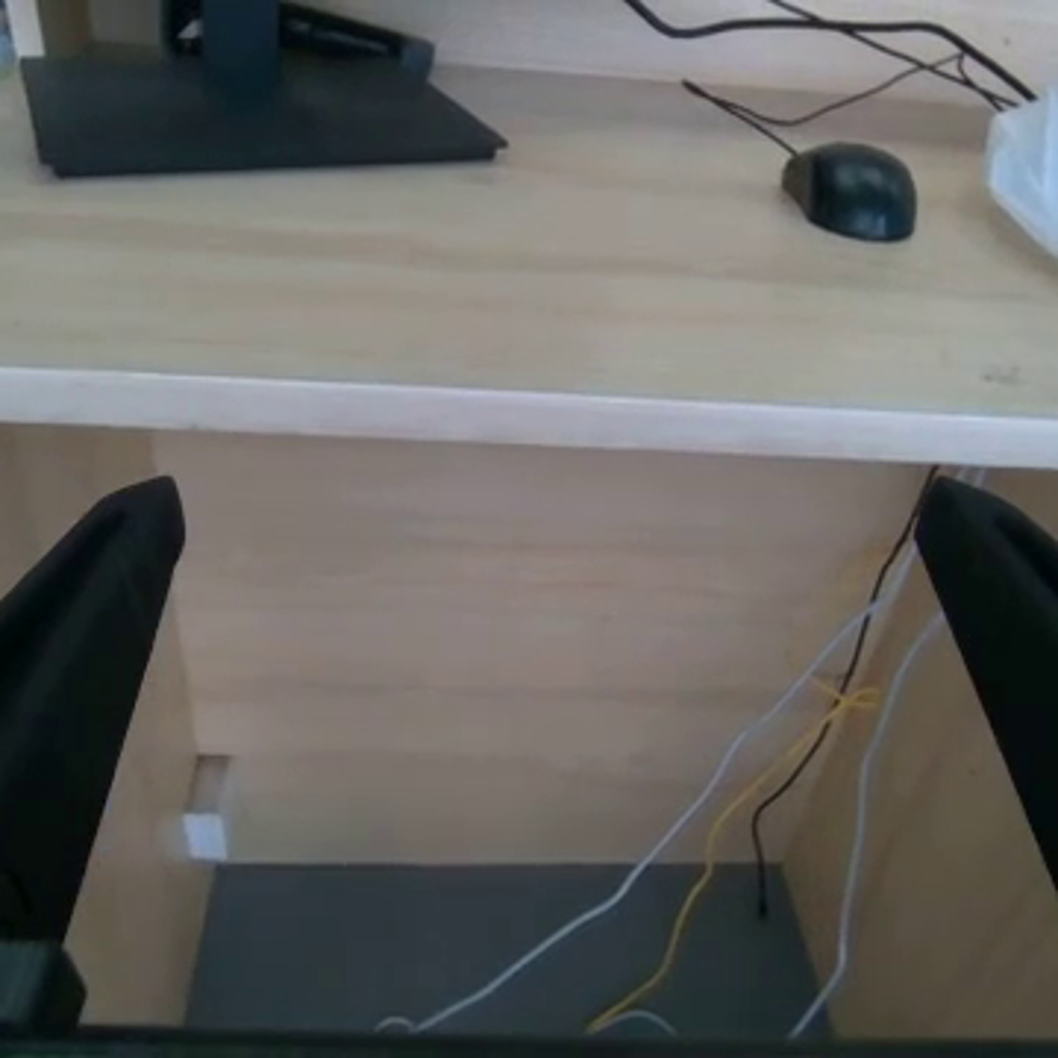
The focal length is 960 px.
Question: For the black mouse to end up horizontally centred in the image, which way sideways does it need to move?
(a) left
(b) right
Answer: a

Question: From what you can see, is the black mouse narrow enough to fit between fingers opened to 9 centimeters?
(a) No
(b) Yes
Answer: b

